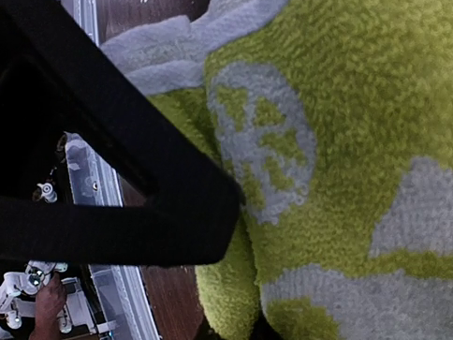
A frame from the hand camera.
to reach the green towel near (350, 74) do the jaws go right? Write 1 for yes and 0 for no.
1
